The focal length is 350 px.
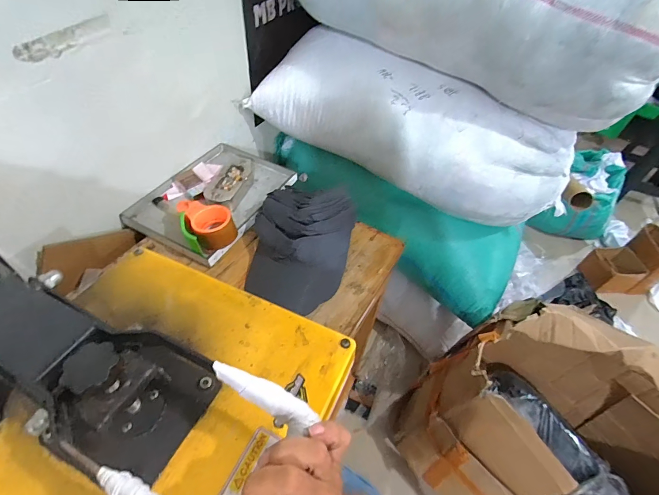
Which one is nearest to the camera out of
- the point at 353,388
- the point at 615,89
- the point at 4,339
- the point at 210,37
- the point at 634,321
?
the point at 4,339

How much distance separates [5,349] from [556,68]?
38.45 inches

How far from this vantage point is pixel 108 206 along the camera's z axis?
761 millimetres

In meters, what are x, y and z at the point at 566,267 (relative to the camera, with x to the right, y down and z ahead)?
(1.215, 0.101, 1.793)

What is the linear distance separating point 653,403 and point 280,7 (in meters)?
1.546

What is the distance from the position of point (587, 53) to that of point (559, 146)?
0.937 feet

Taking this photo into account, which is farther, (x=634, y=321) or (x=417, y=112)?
(x=634, y=321)

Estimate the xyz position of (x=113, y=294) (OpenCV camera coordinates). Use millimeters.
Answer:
(-300, 65, 488)

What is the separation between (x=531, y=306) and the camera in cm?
103.6

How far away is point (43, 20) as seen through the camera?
52.6 centimetres

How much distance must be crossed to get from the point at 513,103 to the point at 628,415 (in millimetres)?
979

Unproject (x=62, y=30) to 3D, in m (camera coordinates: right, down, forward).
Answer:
(-0.422, -0.342, 0.553)

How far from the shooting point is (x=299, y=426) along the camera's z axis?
293 millimetres

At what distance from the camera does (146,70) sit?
71.0 cm

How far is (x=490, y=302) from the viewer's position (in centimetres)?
111.4

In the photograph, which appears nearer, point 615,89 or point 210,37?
point 615,89

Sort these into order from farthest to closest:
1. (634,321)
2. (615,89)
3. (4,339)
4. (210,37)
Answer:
1. (634,321)
2. (210,37)
3. (615,89)
4. (4,339)

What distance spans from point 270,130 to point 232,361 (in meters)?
0.931

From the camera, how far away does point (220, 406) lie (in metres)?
0.395

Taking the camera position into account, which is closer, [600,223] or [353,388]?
[353,388]

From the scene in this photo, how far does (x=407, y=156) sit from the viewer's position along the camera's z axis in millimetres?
924

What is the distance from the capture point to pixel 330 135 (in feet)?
3.346

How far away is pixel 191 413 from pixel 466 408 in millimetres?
793
